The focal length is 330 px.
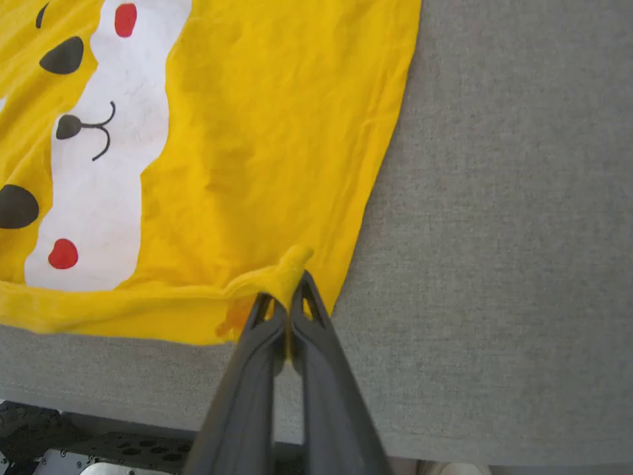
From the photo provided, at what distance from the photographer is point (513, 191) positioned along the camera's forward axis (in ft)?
0.558

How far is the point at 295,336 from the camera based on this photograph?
7.7cm

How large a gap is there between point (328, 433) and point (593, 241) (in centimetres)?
17.3

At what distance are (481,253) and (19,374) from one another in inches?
11.93

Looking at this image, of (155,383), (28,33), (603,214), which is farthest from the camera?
(28,33)

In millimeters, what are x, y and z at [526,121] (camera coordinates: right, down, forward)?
(109, -60, 175)

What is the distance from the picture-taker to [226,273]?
164mm

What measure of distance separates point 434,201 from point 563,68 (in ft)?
0.335

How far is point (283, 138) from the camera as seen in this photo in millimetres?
181

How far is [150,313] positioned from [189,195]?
0.220ft

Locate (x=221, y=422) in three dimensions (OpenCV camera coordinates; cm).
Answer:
(-1.6, 3.2, 5.4)

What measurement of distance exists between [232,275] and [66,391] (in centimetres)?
15.4

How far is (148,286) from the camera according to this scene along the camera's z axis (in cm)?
17.9

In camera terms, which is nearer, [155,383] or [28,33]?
[155,383]

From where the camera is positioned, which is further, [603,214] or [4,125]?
[4,125]

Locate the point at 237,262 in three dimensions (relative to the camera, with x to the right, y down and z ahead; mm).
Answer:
(-41, 13, 165)

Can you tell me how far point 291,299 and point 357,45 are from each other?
0.165 m

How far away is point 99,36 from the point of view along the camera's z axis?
208 mm

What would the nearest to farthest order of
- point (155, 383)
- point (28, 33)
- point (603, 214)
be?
point (603, 214), point (155, 383), point (28, 33)

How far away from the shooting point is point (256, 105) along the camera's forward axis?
0.186 meters

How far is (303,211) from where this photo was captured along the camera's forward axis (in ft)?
0.573

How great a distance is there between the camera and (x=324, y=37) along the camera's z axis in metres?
0.190

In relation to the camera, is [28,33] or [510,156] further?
[28,33]
